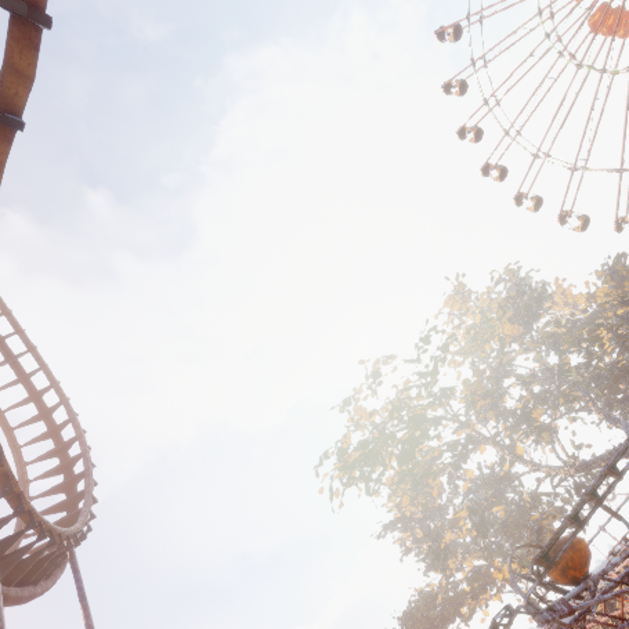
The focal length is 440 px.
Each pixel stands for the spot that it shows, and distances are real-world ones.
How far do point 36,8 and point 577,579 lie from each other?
25.1 feet

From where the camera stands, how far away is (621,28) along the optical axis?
1430 inches

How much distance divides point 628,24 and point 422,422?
37.5 metres

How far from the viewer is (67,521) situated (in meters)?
14.5

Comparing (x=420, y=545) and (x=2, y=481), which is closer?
(x=2, y=481)

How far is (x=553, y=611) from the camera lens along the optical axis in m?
3.88

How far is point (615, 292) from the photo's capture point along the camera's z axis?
196 feet

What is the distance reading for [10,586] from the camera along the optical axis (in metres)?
9.06

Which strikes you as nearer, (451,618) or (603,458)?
(603,458)

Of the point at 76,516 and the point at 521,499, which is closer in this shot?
the point at 76,516

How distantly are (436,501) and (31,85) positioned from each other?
63.4 meters

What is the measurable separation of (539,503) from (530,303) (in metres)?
27.4

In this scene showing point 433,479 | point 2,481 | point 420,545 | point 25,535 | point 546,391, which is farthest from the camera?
point 420,545

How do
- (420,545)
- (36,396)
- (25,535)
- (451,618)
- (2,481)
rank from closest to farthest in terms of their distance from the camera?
(2,481) < (25,535) < (36,396) < (451,618) < (420,545)

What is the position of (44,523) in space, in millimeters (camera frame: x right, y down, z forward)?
(-5515, 4405, 9365)

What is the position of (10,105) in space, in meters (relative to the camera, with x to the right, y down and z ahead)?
(-2.95, -2.01, 4.91)

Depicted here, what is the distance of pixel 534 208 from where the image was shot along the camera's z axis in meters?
45.8

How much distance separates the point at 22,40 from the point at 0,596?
16.2 feet

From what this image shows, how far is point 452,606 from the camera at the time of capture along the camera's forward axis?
4936 cm

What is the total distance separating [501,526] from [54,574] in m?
55.5

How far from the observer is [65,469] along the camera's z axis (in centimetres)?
1657

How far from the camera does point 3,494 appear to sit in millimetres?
7145

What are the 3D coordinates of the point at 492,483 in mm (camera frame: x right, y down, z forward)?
(23659, 22344, 54097)
